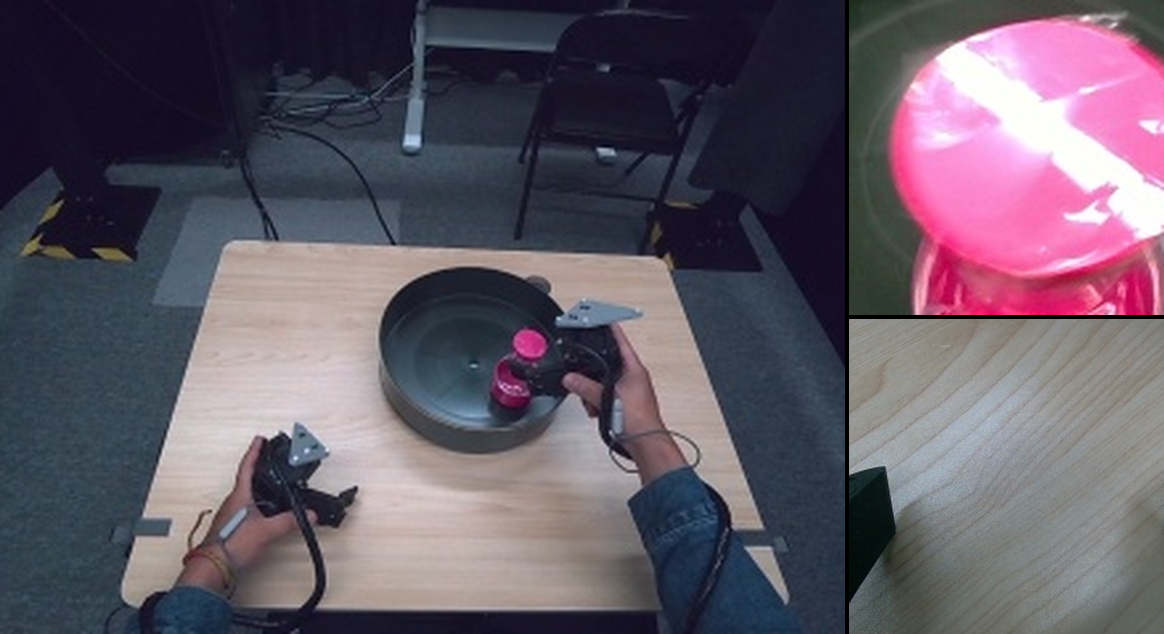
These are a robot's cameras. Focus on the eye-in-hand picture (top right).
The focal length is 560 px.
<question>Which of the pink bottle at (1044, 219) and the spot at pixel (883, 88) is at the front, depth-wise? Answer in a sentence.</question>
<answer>The pink bottle at (1044, 219) is closer to the camera.</answer>
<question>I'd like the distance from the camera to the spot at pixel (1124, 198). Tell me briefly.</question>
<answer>Looks like 76 millimetres.</answer>
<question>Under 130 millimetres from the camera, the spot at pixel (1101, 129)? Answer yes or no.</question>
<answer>Yes</answer>
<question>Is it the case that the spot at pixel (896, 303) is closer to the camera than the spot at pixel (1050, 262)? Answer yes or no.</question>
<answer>No</answer>
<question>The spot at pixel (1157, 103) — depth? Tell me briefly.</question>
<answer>83 millimetres.</answer>
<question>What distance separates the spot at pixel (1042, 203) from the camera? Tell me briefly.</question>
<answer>76 millimetres.</answer>
